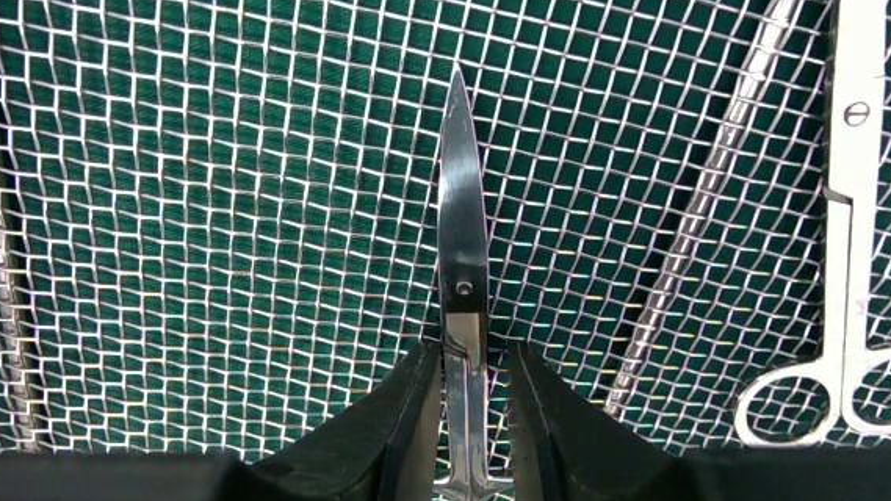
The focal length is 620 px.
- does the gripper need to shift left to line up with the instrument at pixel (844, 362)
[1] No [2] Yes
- 1
